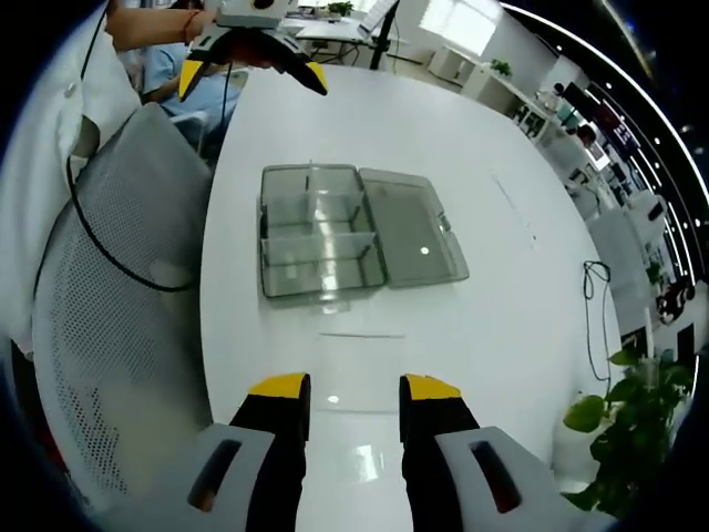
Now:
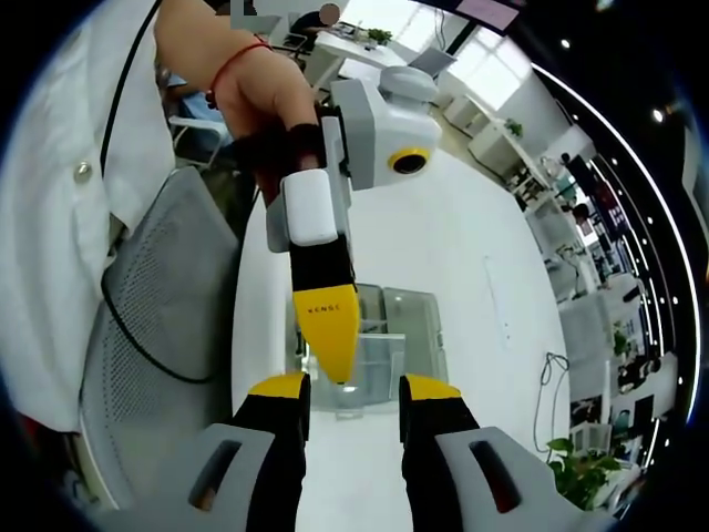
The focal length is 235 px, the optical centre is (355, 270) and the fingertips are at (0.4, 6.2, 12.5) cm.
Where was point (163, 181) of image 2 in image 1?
[131, 111]
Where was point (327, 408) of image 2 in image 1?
[308, 303]
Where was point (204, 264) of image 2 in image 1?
[173, 181]
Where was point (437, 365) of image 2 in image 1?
[446, 245]
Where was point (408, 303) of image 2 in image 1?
[396, 187]
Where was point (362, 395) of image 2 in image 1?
[352, 284]
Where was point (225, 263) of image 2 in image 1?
[197, 186]
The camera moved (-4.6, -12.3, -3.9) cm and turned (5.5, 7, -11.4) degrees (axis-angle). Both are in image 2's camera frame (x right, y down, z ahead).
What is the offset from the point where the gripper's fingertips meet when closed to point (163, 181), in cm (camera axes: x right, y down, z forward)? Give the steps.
In image 1: (131, 111)
Lens distortion: too large to triangulate
Estimated depth: about 14.3 cm
Right of the camera: about -16.8 cm
Down from the camera: about -7.9 cm
Offset = (right, down, depth) - fingertips = (-16.8, -7.9, 14.3) - (0.4, 6.2, 12.5) = (-17.2, -14.1, 1.8) cm
If I closed now, would that point be between the fingertips? no
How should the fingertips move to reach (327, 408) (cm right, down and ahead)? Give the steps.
In image 1: (308, 303)
Lens distortion: too large to triangulate
Estimated depth: about 22.6 cm
Right of the camera: about -3.1 cm
Down from the camera: about 15.2 cm
Offset = (right, down, depth) - fingertips = (-3.1, 15.2, 22.6) - (0.4, 6.2, 12.5) = (-3.5, 9.0, 10.1) cm
If I closed now, would that point be between the fingertips? no
